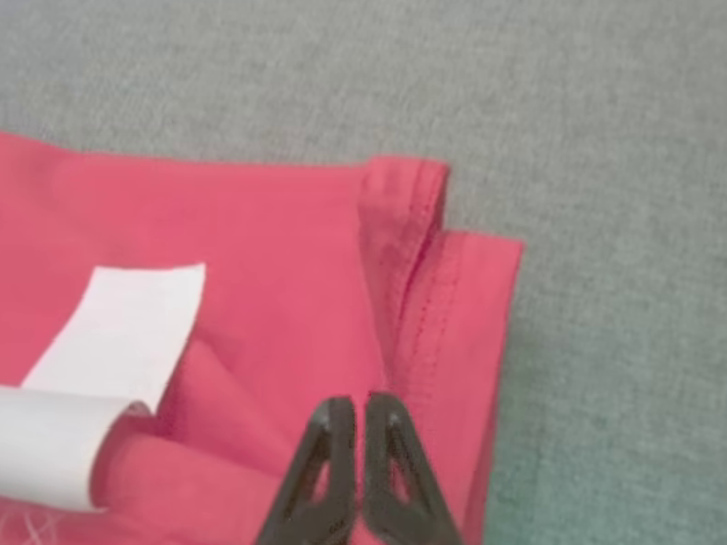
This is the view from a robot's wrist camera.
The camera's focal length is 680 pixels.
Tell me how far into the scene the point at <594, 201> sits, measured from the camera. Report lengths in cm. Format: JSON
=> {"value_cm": 17.6}
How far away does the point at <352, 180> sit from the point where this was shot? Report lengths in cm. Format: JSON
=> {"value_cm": 15.3}
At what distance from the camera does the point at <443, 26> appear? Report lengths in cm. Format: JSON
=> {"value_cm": 22.0}
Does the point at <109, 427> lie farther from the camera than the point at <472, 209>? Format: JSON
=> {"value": false}
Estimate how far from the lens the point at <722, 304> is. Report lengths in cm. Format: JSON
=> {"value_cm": 15.8}
